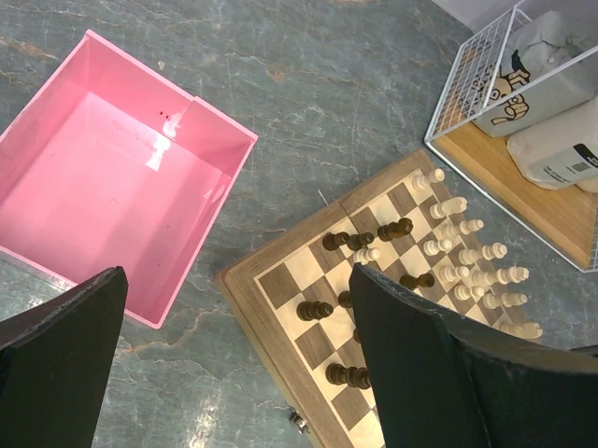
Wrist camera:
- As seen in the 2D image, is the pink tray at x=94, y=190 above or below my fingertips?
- The pink tray at x=94, y=190 appears above the fingertips in the 2D image.
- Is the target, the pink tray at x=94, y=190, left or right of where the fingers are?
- From what I can see, left.
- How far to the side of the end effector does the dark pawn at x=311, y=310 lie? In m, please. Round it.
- About 0.06 meters right.
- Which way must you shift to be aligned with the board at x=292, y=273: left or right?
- That's right.
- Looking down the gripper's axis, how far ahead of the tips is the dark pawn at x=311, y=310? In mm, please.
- Something like 78 millimeters.
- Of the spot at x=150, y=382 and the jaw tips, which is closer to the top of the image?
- The jaw tips are closer to the top edge than the spot at x=150, y=382.
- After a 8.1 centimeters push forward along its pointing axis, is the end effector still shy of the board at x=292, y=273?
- yes
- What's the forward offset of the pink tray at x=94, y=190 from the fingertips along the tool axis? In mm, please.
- 157 millimeters.
